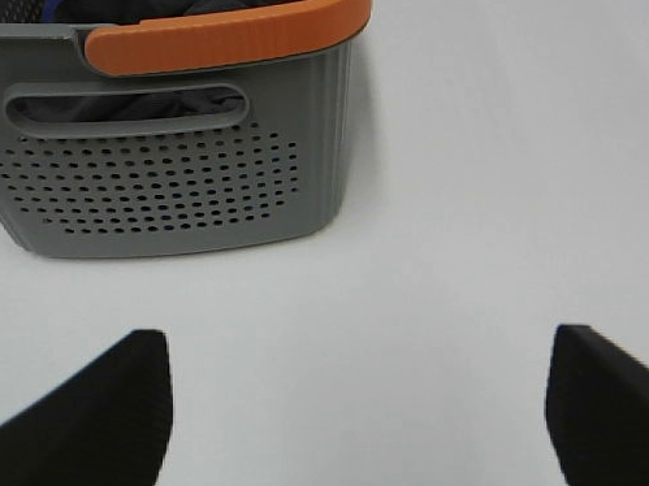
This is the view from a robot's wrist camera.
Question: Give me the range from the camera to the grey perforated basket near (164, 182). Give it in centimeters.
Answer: 38.4 cm

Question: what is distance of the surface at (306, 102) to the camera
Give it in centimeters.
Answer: 35.1 cm

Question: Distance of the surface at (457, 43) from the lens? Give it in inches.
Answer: 24.1 in

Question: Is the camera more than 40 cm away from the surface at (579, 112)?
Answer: yes

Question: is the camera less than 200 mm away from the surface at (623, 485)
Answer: yes

